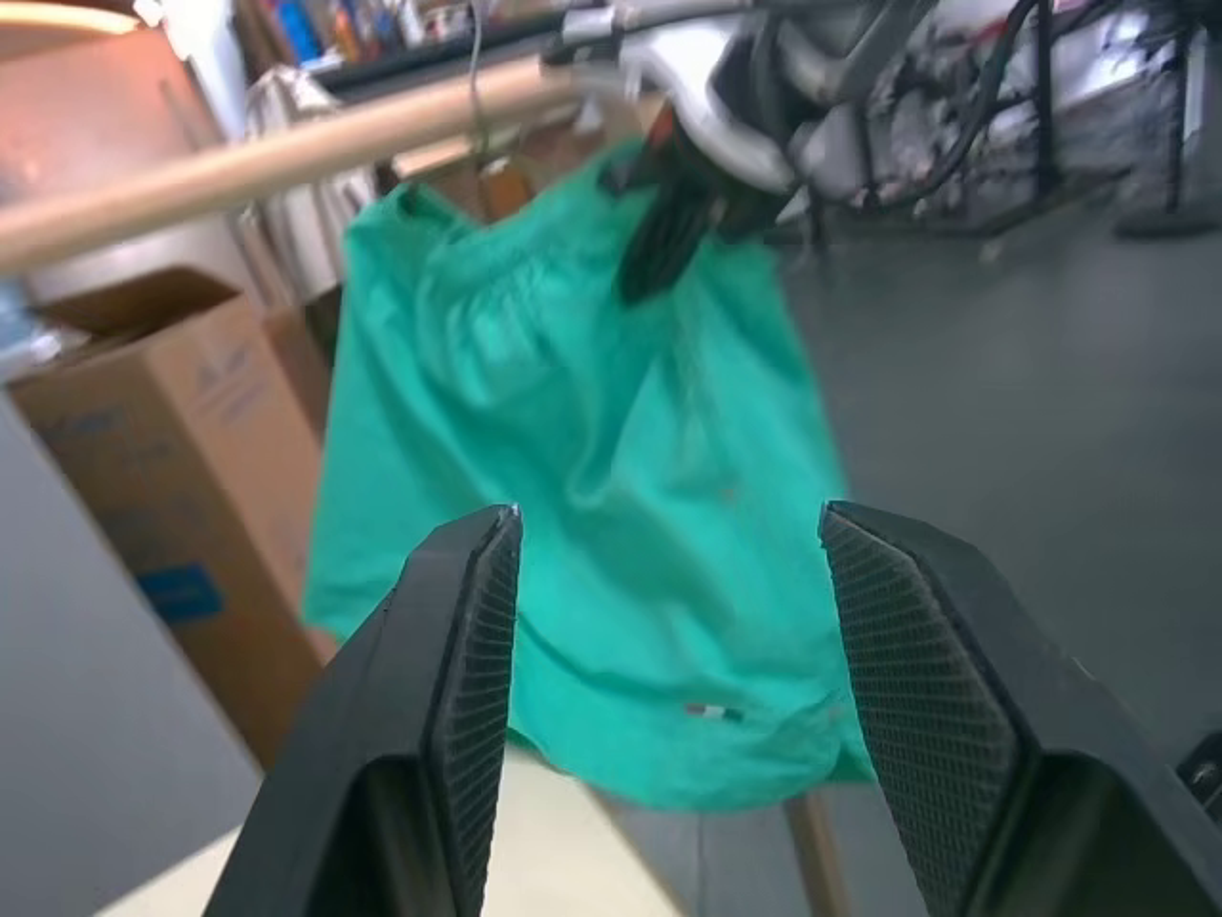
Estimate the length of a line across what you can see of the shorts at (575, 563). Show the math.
Physical size ~ 27.6 cm
Endpoints: (542, 194), (596, 785)
Size in the image = sqrt((596 - 542)**2 + (785 - 194)**2) = 593 px
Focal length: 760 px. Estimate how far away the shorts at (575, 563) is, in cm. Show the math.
Depth = focal length * physical size / size in the image = 760 * 27.6 / 593 = 35.4 cm
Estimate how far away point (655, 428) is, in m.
0.354
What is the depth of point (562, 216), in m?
0.343
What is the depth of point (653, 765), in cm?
34.7
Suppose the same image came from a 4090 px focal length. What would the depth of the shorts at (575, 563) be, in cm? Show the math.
Depth = focal length * physical size / size in the image = 4090 * 27.6 / 593 = 190.4 cm
